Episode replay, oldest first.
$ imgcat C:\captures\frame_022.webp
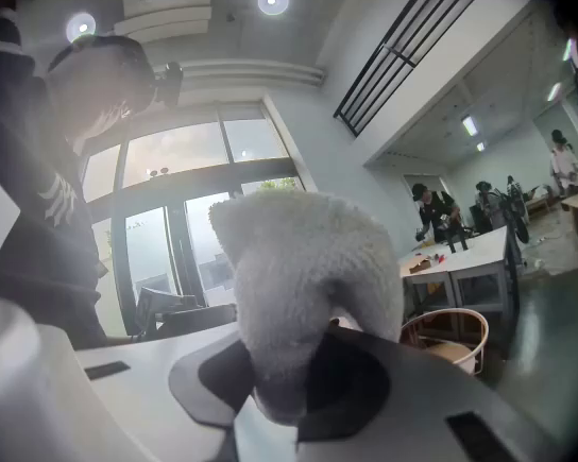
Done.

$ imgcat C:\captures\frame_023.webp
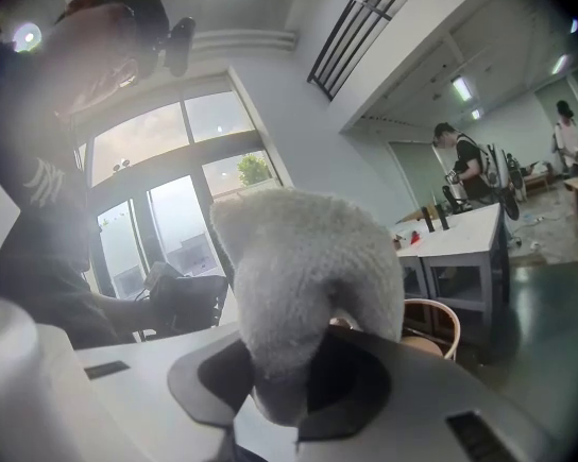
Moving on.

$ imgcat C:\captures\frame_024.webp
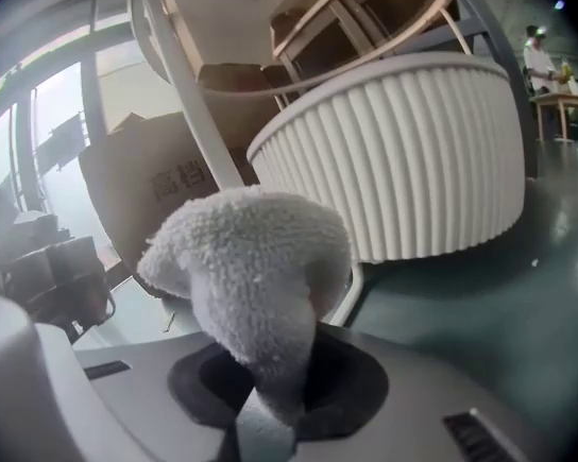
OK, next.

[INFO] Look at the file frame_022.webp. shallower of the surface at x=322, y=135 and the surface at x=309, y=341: The surface at x=309, y=341.
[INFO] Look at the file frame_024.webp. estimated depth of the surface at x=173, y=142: 0.36 m.
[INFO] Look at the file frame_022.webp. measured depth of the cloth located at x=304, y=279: 0.07 m.
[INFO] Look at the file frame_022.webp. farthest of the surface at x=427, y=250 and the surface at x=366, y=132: The surface at x=366, y=132.
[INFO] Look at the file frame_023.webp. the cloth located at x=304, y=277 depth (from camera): 0.06 m.
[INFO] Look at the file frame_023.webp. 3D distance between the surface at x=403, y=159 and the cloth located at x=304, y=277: 4.03 m.
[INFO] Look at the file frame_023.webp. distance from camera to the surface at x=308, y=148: 2.04 m.
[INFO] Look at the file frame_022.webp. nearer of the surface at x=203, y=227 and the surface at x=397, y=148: The surface at x=203, y=227.
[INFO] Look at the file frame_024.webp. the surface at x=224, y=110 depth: 0.45 m.
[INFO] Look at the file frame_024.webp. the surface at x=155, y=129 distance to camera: 0.33 m.
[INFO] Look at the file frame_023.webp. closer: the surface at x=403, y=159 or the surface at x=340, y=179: The surface at x=340, y=179.
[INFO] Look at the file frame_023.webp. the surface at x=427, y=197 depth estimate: 2.94 m.
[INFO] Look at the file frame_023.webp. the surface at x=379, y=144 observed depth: 2.63 m.
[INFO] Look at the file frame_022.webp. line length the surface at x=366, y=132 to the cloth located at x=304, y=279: 3.07 m.
